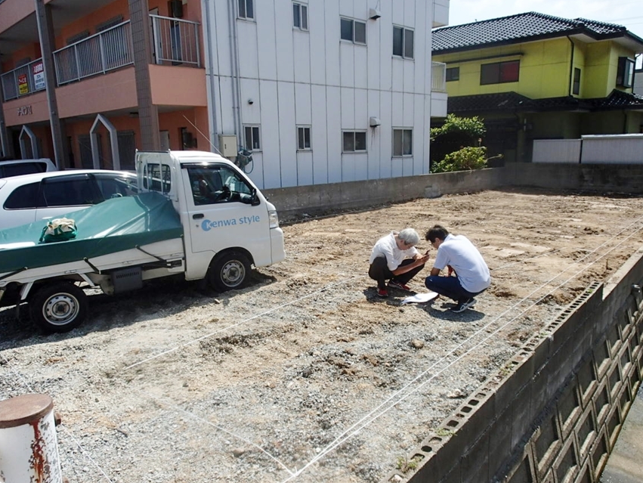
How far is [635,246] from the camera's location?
9.49 metres

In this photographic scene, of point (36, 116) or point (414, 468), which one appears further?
point (36, 116)

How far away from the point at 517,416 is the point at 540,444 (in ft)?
2.88

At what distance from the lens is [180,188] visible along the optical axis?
245 inches

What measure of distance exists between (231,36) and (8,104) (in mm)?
10393

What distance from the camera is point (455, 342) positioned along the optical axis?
515 centimetres

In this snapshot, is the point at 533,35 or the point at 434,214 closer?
the point at 434,214

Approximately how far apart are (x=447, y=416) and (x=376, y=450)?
0.69 meters

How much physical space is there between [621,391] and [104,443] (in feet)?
23.8

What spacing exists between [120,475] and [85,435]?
60 cm

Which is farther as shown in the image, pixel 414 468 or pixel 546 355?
pixel 546 355

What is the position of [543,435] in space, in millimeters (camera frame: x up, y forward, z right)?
(-1812, 4747, 2074)

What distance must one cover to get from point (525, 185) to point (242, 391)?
1860 centimetres

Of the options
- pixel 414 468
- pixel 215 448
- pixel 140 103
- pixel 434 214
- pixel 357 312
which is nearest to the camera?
pixel 414 468

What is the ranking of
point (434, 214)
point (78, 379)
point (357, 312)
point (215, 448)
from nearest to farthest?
point (215, 448)
point (78, 379)
point (357, 312)
point (434, 214)

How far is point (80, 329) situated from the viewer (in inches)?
221

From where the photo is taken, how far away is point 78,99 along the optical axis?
13.5 meters

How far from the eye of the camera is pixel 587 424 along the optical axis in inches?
238

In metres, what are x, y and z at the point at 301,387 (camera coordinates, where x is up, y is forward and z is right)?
(-1.21, 4.26, -0.16)

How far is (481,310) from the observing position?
6.10 m

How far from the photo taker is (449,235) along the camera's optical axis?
20.2ft

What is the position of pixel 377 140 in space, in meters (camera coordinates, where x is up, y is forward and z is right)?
(3.12, 16.11, 1.74)

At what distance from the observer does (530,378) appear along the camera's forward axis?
427 centimetres
